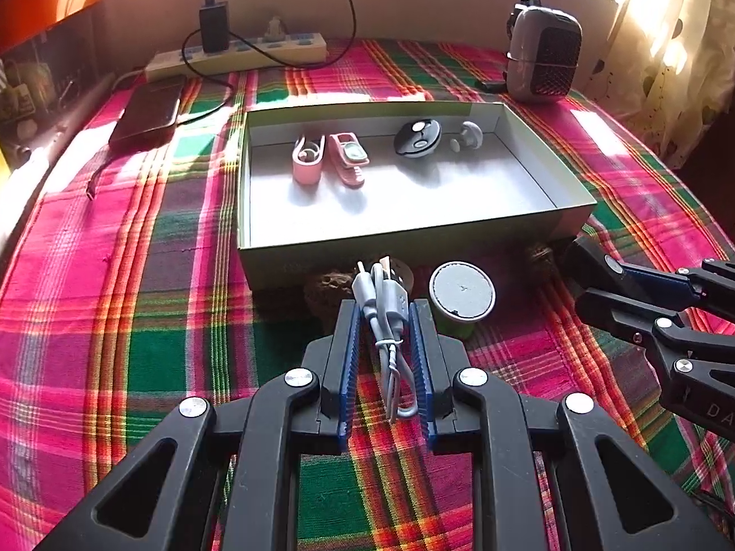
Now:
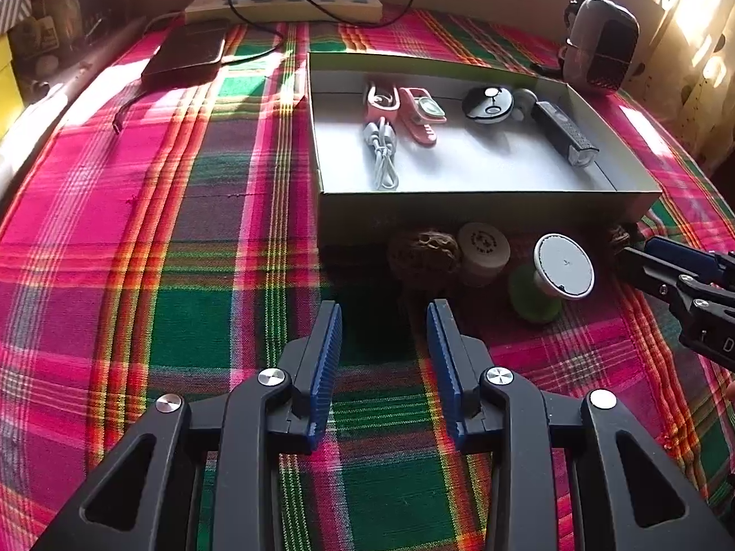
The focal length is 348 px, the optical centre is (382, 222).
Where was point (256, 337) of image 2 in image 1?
[204, 366]
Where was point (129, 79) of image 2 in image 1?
[99, 144]
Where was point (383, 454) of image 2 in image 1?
[304, 457]
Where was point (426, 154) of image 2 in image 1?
[354, 196]
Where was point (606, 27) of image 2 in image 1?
[543, 35]
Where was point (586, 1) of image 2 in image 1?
[522, 12]
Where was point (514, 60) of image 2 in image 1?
[458, 80]
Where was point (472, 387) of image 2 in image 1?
on the gripper
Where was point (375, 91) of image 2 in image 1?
[303, 144]
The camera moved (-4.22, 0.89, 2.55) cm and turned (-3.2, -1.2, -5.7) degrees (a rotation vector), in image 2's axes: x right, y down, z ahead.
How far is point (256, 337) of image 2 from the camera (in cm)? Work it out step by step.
Match in image 1: (204, 366)
Lens distortion: too large to triangulate
Depth by eye ≈ 12.8 cm
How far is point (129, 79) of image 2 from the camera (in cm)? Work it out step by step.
Match in image 1: (99, 144)
Lens distortion: too large to triangulate
Depth by eye ≈ 23.9 cm
